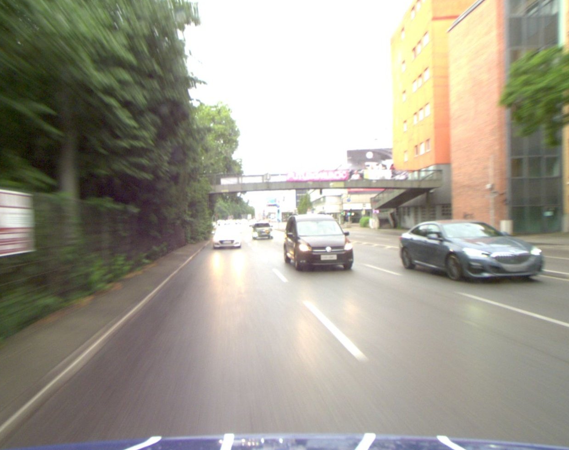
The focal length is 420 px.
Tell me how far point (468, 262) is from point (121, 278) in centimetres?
856

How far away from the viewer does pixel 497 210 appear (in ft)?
116

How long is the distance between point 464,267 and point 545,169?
1125 inches

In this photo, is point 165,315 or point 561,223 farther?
point 561,223

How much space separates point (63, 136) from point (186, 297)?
14.1 feet

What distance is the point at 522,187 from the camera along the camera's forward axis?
34.6 meters

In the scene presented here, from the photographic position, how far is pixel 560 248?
860 inches

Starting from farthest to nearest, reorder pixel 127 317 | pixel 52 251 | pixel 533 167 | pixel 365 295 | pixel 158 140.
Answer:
pixel 533 167 → pixel 158 140 → pixel 365 295 → pixel 52 251 → pixel 127 317

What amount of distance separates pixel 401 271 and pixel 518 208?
2941cm

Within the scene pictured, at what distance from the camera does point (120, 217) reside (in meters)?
10.6

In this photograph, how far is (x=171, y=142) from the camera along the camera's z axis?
11.7m

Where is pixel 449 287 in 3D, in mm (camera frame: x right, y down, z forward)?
(3694, 1455, 10207)

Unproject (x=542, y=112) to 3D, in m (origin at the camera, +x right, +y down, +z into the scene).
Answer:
(13.12, -5.83, 23.75)

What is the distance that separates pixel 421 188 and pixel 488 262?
3630cm

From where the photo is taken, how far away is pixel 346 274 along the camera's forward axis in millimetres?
12685

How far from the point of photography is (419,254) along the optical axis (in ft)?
39.9

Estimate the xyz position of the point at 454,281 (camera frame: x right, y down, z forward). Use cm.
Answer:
(419, 144, 1125)

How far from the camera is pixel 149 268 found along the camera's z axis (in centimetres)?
1348

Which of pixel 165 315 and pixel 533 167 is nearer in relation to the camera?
pixel 165 315

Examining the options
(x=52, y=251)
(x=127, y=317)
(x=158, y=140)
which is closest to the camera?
(x=127, y=317)

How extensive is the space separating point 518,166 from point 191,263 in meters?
31.8

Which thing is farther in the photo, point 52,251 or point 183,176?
point 183,176

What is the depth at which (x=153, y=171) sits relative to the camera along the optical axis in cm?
1103
